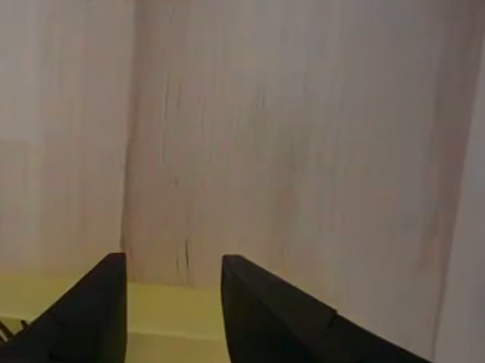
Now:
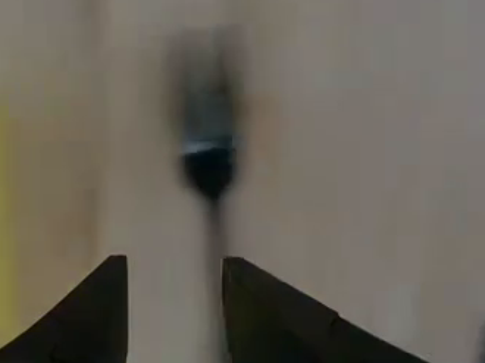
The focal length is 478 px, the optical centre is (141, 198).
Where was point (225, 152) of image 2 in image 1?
out of view
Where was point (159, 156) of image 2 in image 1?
out of view
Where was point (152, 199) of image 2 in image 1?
out of view
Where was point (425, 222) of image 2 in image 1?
out of view
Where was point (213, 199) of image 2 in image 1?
out of view
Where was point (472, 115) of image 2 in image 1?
out of view
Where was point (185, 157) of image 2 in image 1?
out of view
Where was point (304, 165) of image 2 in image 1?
out of view
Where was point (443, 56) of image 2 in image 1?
out of view
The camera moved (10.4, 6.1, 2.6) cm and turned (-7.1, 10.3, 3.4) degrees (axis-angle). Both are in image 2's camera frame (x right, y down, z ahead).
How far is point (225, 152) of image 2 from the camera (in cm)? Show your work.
In image 1: out of view, so can't triangulate
Estimated depth ≈ 20.0 cm
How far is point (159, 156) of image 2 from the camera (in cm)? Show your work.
In image 1: out of view, so can't triangulate
Estimated depth ≈ 20.3 cm
